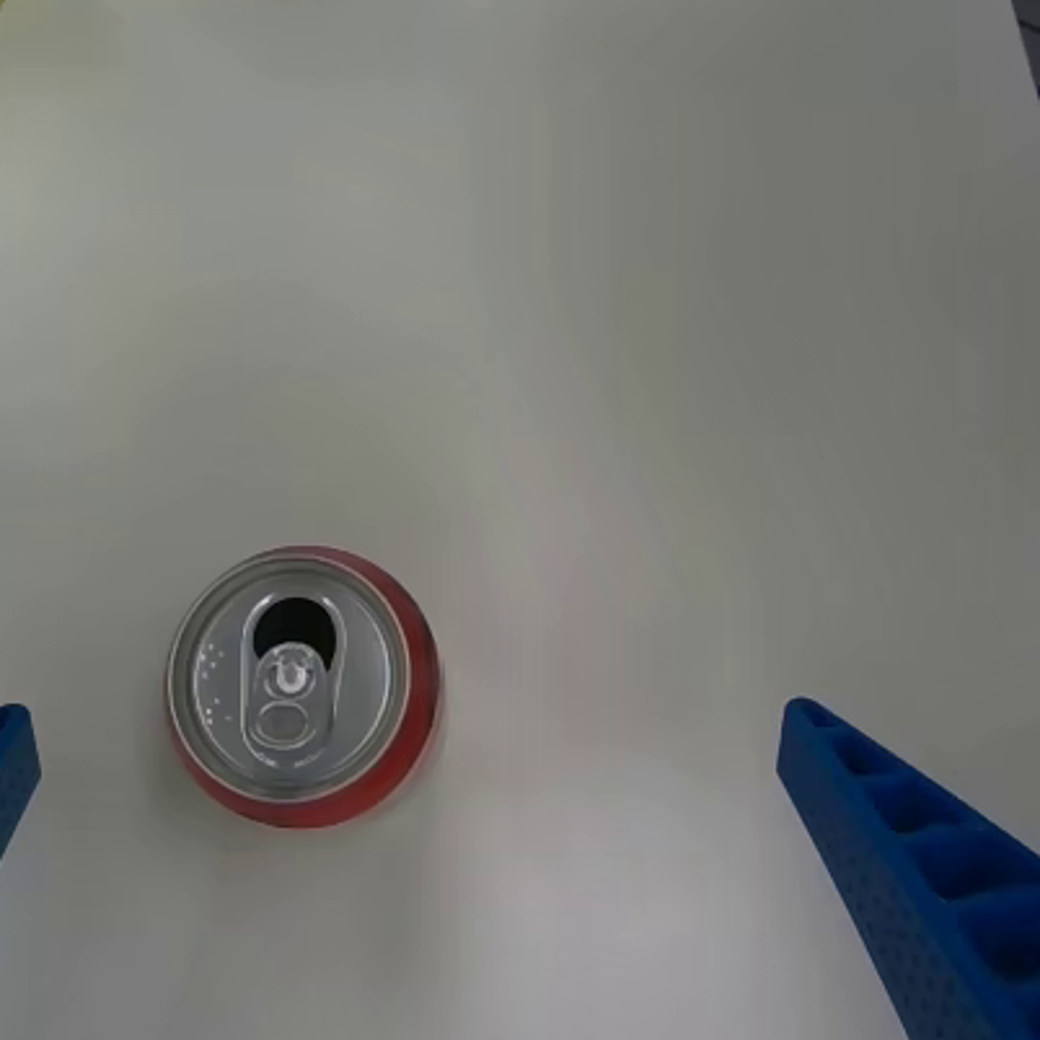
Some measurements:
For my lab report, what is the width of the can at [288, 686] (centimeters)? ~6.1cm
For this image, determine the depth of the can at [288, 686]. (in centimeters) ~22.6cm
